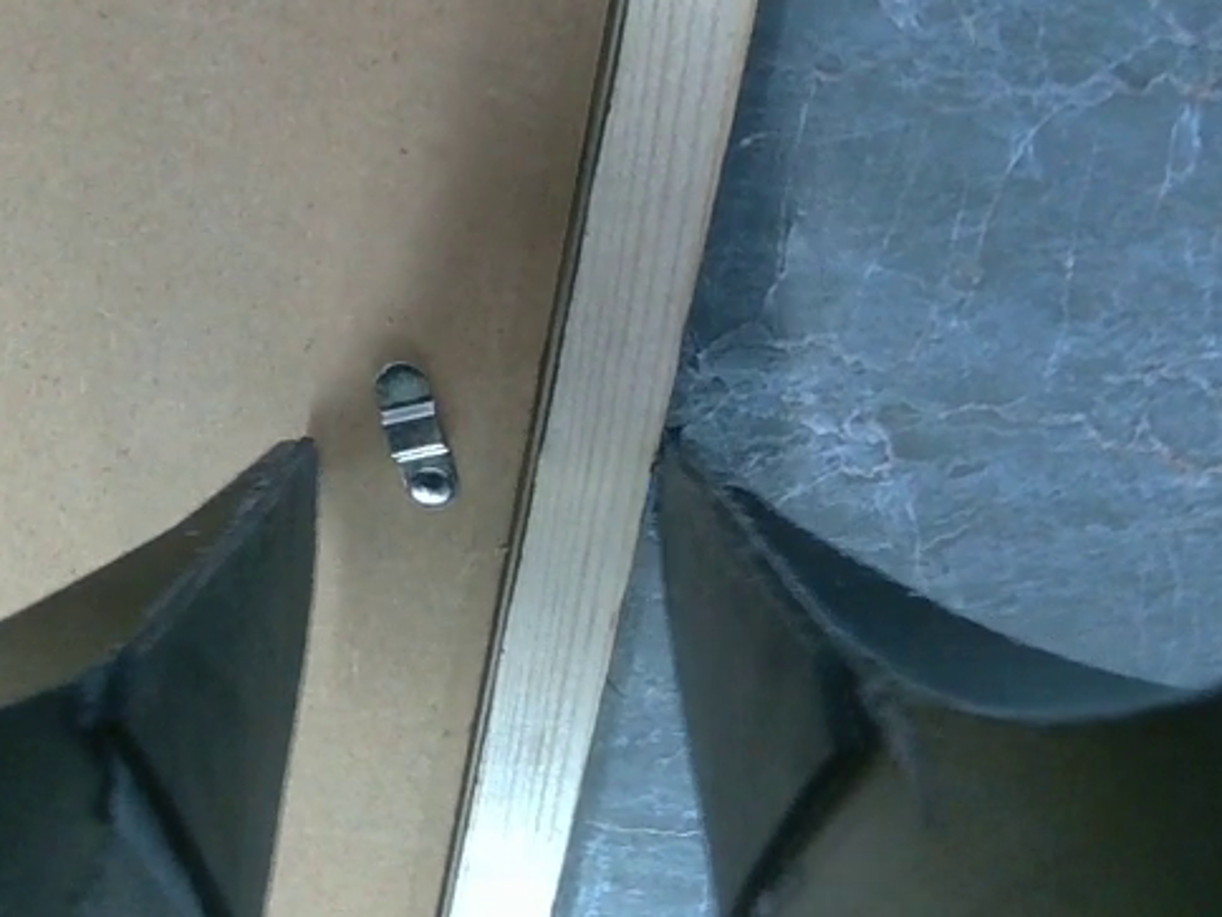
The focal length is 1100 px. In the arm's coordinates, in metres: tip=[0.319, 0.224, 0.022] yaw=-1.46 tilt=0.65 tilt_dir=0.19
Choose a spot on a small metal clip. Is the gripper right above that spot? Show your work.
Small metal clip: pixel (412, 425)
Where the gripper would land: (490, 449)
Gap right in the picture: about -0.011 m
Gap up in the picture: about 0.004 m
Picture right, in the arm's axes = (cos(yaw), sin(yaw)) = (cos(-1.46), sin(-1.46)) = (0.111, -0.994)
Picture up, in the arm's axes = (-sin(yaw), cos(yaw)) = (0.994, 0.111)
Move = gap right * picture right + gap up * picture up = -0.011 * (0.111, -0.994) + 0.004 * (0.994, 0.111) = (0.003, 0.011) m
New position = tip + move = (0.319, 0.224) + (0.003, 0.011) = (0.322, 0.235) m
Distance to move = sqrt(0.003^2 + 0.011^2) = 0.011 m
Lined up (within 0.02 m)? 0.011 < 0.02, so yes
